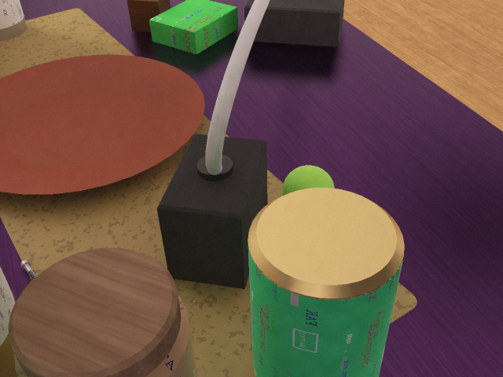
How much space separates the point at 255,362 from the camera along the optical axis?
32.1 cm

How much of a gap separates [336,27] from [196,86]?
0.189m

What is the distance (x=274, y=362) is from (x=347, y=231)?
0.080 metres

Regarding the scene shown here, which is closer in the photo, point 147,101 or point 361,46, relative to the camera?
point 147,101

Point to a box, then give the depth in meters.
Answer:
(194, 25), 0.654 meters

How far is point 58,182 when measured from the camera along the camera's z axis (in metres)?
0.460

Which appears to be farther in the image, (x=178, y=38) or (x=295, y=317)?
(x=178, y=38)

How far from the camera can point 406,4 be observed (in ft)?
8.961

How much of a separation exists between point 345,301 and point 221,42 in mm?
499

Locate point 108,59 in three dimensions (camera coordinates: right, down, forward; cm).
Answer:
(-15.7, -14.1, 62.1)

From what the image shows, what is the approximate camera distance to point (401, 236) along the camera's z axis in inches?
10.60

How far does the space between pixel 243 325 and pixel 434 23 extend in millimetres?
2481

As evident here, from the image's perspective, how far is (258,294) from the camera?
10.63 inches

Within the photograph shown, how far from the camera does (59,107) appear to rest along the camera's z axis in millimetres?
567

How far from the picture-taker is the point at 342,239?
265 mm

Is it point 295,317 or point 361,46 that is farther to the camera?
point 361,46

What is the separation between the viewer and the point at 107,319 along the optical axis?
0.214m

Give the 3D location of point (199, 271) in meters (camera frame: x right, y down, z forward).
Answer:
(-0.035, 0.056, 0.381)
